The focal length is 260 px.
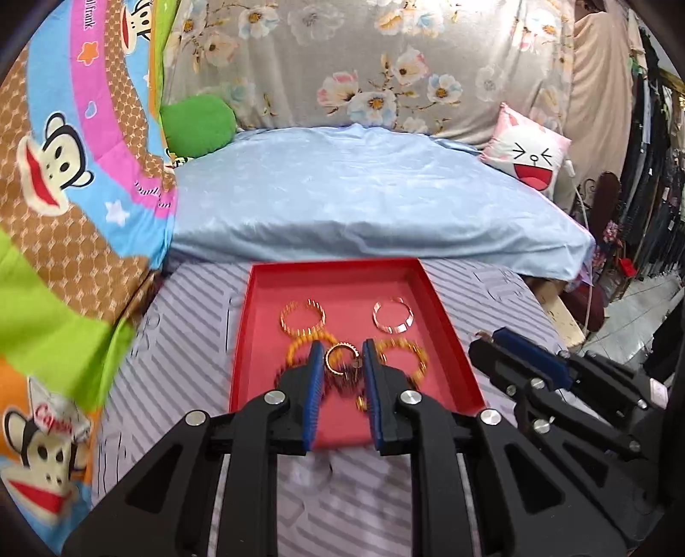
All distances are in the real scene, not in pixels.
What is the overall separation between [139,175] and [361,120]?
0.94 metres

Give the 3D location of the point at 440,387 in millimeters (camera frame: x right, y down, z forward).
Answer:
(114, 127, 274)

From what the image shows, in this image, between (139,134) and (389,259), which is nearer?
(389,259)

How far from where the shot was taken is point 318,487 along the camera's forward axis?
19.1 cm

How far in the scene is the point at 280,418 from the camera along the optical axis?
7.0 cm

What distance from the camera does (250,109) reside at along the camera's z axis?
0.93 meters

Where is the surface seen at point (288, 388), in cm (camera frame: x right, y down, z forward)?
(-1.8, 3.7, 8.3)

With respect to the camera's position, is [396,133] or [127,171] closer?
[127,171]

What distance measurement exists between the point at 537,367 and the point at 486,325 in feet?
0.86

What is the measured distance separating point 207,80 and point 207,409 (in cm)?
120.9

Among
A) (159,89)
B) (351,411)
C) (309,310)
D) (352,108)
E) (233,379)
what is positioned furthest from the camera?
(352,108)

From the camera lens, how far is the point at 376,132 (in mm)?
1025

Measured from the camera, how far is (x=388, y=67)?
0.83 metres

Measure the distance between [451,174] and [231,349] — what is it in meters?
0.80

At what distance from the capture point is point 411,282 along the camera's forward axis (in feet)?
1.29

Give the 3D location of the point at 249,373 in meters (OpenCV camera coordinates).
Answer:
(-0.108, 0.110, 0.279)

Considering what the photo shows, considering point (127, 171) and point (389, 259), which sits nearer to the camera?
point (389, 259)

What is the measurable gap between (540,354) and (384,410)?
0.10 meters

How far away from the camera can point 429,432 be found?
2.38 inches

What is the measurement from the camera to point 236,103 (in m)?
0.89

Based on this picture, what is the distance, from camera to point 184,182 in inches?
24.13

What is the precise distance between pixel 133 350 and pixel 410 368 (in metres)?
0.38

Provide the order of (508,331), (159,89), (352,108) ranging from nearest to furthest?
(508,331) → (159,89) → (352,108)
